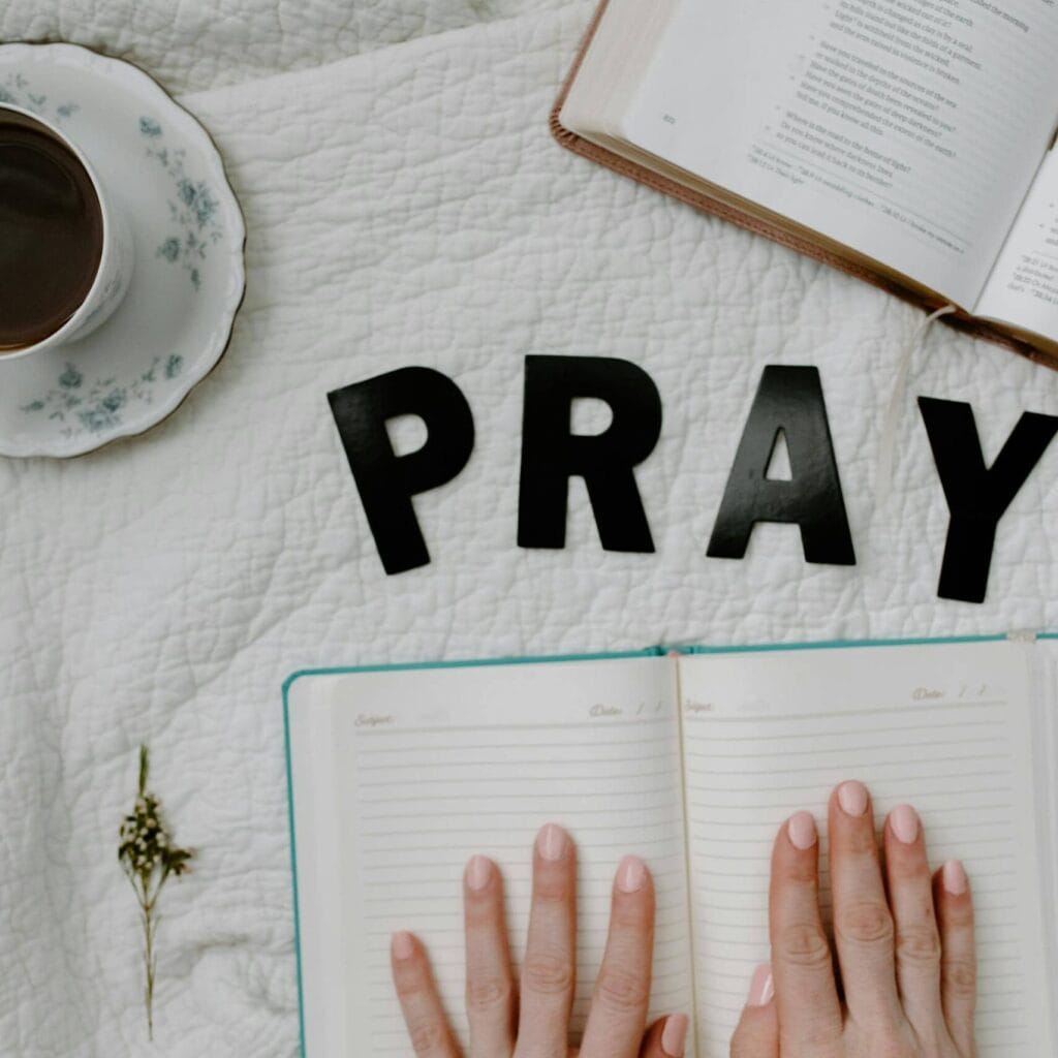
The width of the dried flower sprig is 2.5 cm.
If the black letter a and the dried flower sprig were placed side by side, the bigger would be the dried flower sprig.
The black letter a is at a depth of 65.3 cm.
